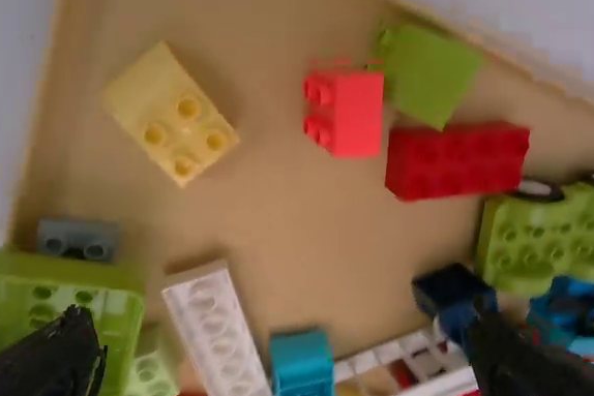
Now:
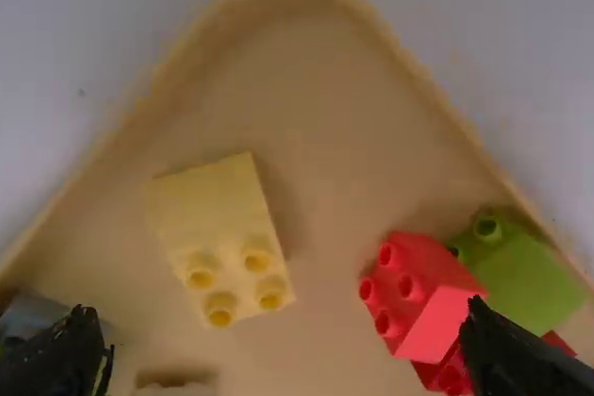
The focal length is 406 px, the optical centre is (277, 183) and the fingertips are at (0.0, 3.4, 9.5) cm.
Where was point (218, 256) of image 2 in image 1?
[160, 118]
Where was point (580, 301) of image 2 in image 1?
[472, 63]
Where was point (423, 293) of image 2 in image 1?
[331, 93]
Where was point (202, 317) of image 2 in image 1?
[170, 173]
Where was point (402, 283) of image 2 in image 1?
[317, 98]
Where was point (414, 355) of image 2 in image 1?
[352, 150]
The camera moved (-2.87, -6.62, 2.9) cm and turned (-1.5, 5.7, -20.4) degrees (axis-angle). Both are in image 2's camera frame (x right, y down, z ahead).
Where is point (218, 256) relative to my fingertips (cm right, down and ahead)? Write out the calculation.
In image 1: (160, 118)
Lens distortion: small
With the camera's turn undone = (160, 118) rotated by (1.5, -5.7, 20.4) degrees = (148, 60)
Disparity in y = 60 − 256 = -196 px
Pixels from centre = 60 − 183 = -123 px
Depth = (focal length × move down − pixels from centre × move ahead) / disparity = (406 × (-6.62) − (-123) × 2.9) / (-196) = (-2687.72 − (-356.7)) / (-196) = -2331.02 / (-196) = 11.9 cm
Right of the camera = (x − centre x) × depth / focal length = (218 − 277) × 11.9 / 406 = -1.7 cm
Down from the camera = (y − centre y) × depth / focal length = (256 − 183) × 11.9 / 406 = 2.1 cm
Offset = (right, down, depth) − fingertips = (-1.7, 2.1, 11.9) − (0.0, 3.4, 9.5) = (-1.7, -1.3, 2.4) cm
Would the fingertips close on that exact spot? no
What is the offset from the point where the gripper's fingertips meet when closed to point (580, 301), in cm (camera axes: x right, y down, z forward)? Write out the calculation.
In image 1: (472, 63)
Lens distortion: small
With the camera's turn undone = (472, 63) rotated by (1.5, -5.7, 20.4) degrees = (456, 123)
Disparity in y = 123 − 301 = -178 px
Pixels from centre = 123 − 183 = -60 px
Depth = (focal length × move down − pixels from centre × move ahead) / disparity = (406 × (-6.62) − (-60) × 2.9) / (-178) = (-2687.72 − (-174)) / (-178) = -2513.72 / (-178) = 14.1 cm
Right of the camera ≈ 10.7 cm
Down from the camera ≈ 4.2 cm
Offset = (right, down, depth) − fingertips = (10.7, 4.2, 14.1) − (0.0, 3.4, 9.5) = (10.7, 0.8, 4.6) cm
Would the fingertips close on that exact spot? no
